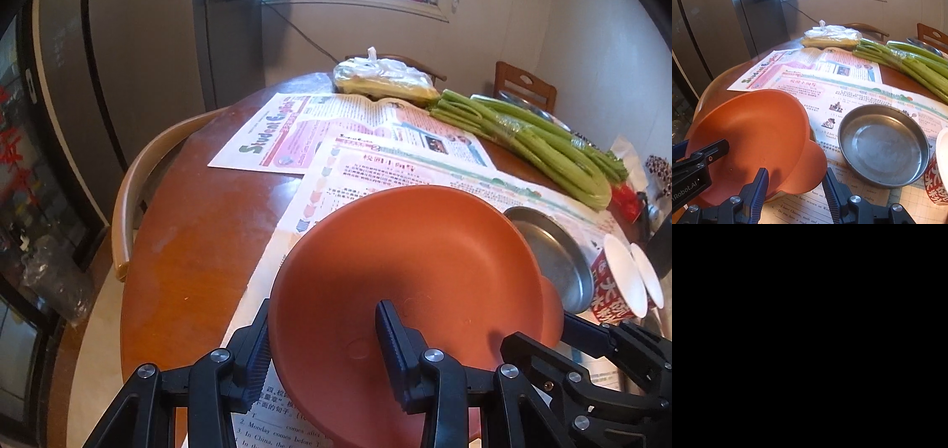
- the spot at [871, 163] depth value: 6.5 inches
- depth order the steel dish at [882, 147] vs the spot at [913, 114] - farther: The spot at [913, 114]
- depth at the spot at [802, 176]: 4.0 inches
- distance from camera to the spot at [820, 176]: 4.0 inches
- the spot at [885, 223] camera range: 2.2 inches
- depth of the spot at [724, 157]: 5.9 inches
